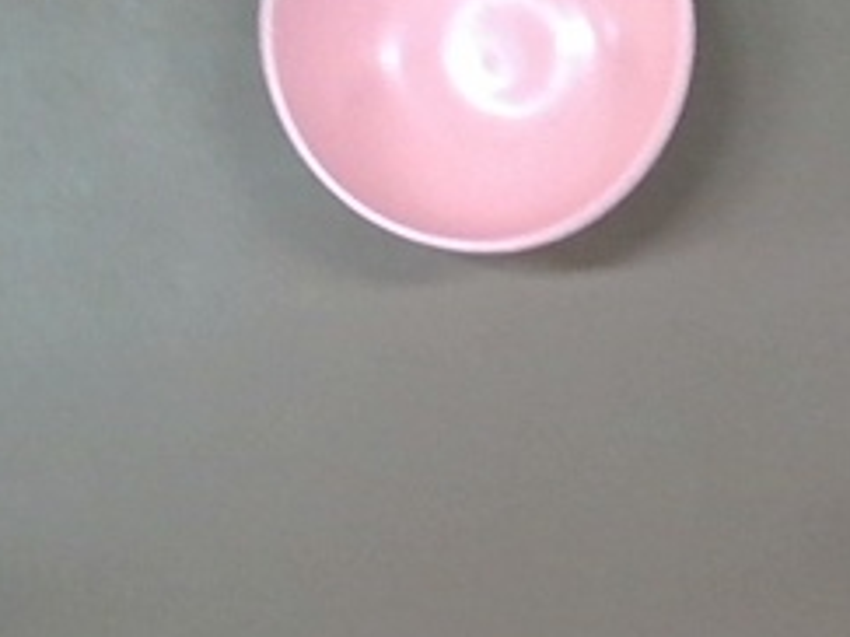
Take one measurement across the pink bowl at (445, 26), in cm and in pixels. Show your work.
Actual span ~ 13.7 cm
Edges: (264, 26), (694, 26)
Span in the image = 694 - 264 = 430 px
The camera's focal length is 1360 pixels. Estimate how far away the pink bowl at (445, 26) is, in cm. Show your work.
Distance = focal length * actual span / span in the image = 1360 * 13.7 / 430 = 43.3 cm
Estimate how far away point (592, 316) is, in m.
0.487
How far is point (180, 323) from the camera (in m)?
0.495
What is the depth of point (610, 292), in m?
0.485
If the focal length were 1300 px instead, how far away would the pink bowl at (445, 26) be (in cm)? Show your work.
Distance = focal length * actual span / span in the image = 1300 * 13.7 / 430 = 41.4 cm
